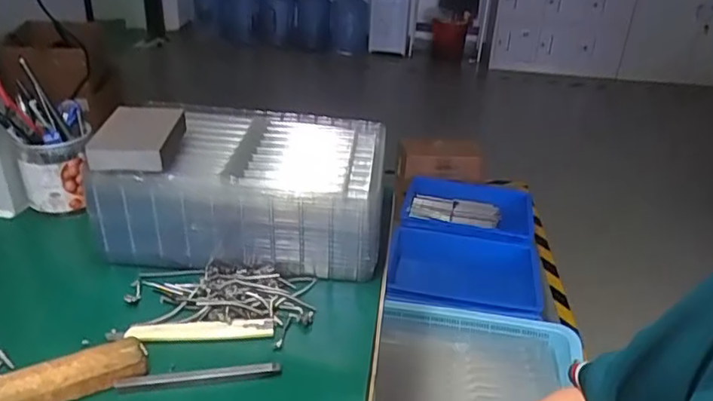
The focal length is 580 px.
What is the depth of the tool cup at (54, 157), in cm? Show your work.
Opposite edges: (64, 101), (64, 213)
Actual size ~ 12.5 cm
Size in pixels = 213 - 101 = 112 px
Distance = focal length * actual size / size in pixels = 580 * 12.5 / 112 = 64.7 cm
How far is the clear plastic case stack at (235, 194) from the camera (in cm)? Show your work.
Opposite edges: (85, 179), (382, 201)
Actual size ~ 32.1 cm
Size in pixels = sqrt((382 - 85)**2 + (201 - 179)**2) = 298 px
Distance = focal length * actual size / size in pixels = 580 * 32.1 / 298 = 62.5 cm
